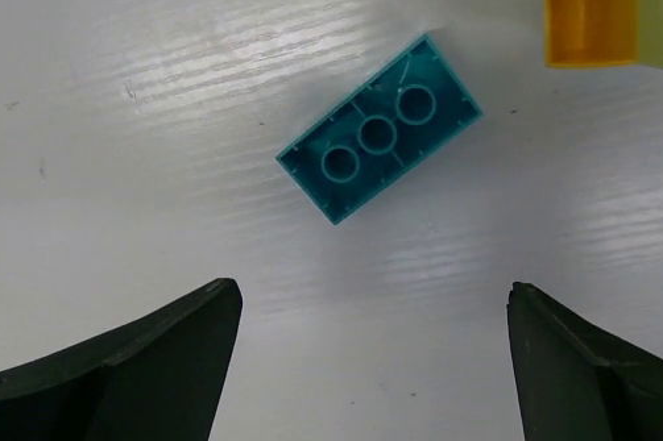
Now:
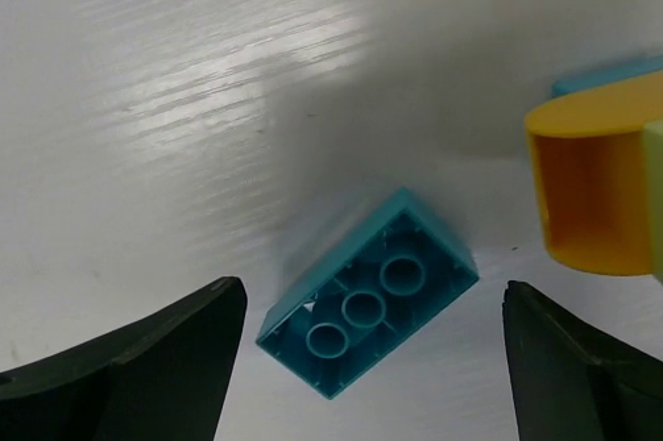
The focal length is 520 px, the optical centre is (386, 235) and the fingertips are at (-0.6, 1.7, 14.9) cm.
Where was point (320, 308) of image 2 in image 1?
[338, 130]
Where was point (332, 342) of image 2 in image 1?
[345, 166]
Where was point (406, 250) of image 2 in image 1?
[421, 81]
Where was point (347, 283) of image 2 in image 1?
[364, 109]
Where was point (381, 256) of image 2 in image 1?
[399, 84]
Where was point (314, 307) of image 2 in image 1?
[332, 127]
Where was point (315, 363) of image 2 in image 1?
[326, 186]
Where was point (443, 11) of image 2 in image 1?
out of view
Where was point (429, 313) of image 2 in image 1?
[435, 145]
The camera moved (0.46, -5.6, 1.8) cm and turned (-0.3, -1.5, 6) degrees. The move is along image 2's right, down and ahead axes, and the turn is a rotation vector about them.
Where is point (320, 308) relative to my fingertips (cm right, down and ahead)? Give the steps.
Same point in image 1: (338, 130)
Lens distortion: small
With the camera's turn undone = (338, 130) rotated by (0.3, 1.5, -6) degrees = (341, 132)
Shift in y = 132 − 308 = -176 px
Pixels from centre = 132 − 235 = -103 px
Depth = (focal length × move down − pixels from centre × move ahead) ÷ shift = (520 × (-5.6) − (-103) × 1.8) ÷ (-176) = (-2912 − (-185.4)) ÷ (-176) = -2726.6 ÷ (-176) = 15.5 cm
Right of the camera = (x − centre x) × depth ÷ focal length = (320 − 386) × 15.5 ÷ 520 = -2.0 cm
Down from the camera = (y − centre y) × depth ÷ focal length = (308 − 235) × 15.5 ÷ 520 = 2.2 cm
From the fingertips = (right, down, depth) − fingertips = (-2.0, 2.2, 15.5) − (-0.6, 1.7, 14.9) = (-1.4, 0.5, 0.6) cm
Between the fingers? yes
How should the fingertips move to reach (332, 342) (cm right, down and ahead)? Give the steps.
Same point in image 1: (345, 166)
Lens distortion: small
With the camera's turn undone = (345, 166) rotated by (0.3, 1.5, -6) degrees = (352, 167)
Shift in y = 167 − 342 = -175 px
Pixels from centre = 167 − 235 = -68 px
Depth = (focal length × move down − pixels from centre × move ahead) ÷ shift = (520 × (-5.6) − (-68) × 1.8) ÷ (-175) = (-2912 − (-122.4)) ÷ (-175) = -2789.6 ÷ (-175) = 15.9 cm
Right of the camera = (x − centre x) × depth ÷ focal length = (332 − 386) × 15.9 ÷ 520 = -1.7 cm
Down from the camera = (y − centre y) × depth ÷ focal length = (342 − 235) × 15.9 ÷ 520 = 3.3 cm
From the fingertips = (right, down, depth) − fingertips = (-1.7, 3.3, 15.9) − (-0.6, 1.7, 14.9) = (-1.1, 1.6, 1.0) cm
Between the fingers? maybe
